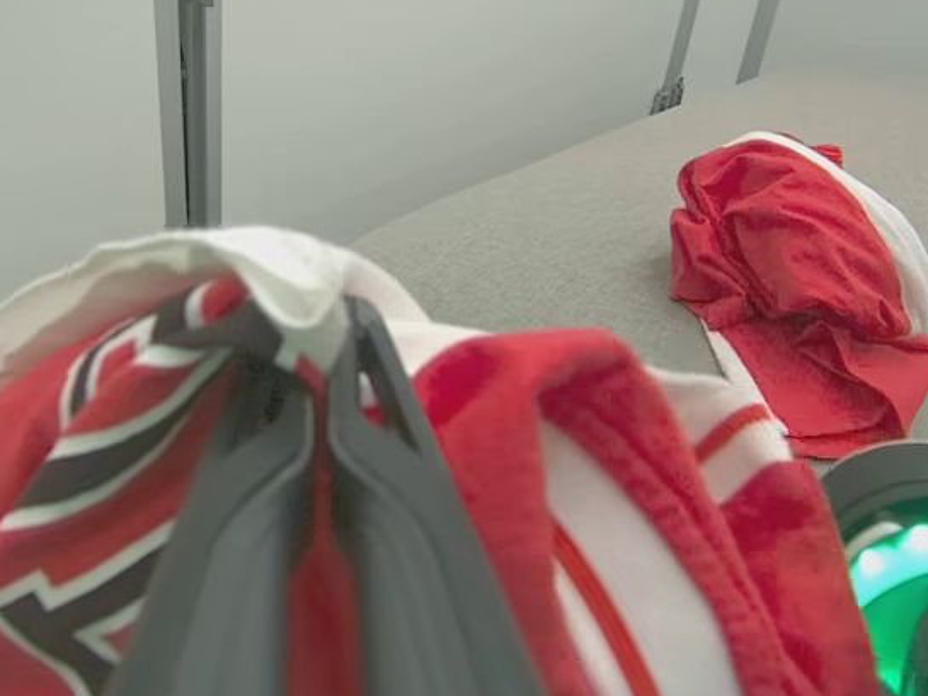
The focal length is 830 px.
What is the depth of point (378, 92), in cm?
95.0
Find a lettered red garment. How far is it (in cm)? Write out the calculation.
Pixel: (806, 278)
Opposite edges: (716, 354), (907, 223)
Size in pixels = √((907 − 716)² + (354 − 223)²) = 232 px
Physical size ≈ 12.1 cm
Distance = focal length × physical size / size in pixels = 830 × 12.1 / 232 = 43.3 cm
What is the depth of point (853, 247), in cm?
43.3
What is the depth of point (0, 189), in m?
0.644
